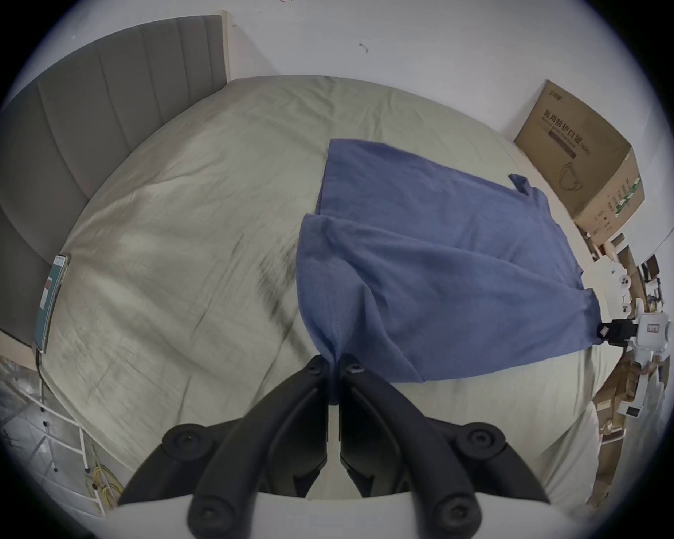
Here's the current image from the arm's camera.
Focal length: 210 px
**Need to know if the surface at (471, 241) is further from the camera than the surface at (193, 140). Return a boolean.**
false

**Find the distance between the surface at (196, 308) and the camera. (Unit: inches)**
6.0 inches

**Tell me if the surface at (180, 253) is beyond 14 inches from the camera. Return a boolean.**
false

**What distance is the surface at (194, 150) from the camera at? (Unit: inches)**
10.5 inches

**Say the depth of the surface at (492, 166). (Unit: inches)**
15.4 inches

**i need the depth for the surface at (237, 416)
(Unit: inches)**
4.6 inches

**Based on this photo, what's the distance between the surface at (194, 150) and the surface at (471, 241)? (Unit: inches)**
17.9 inches

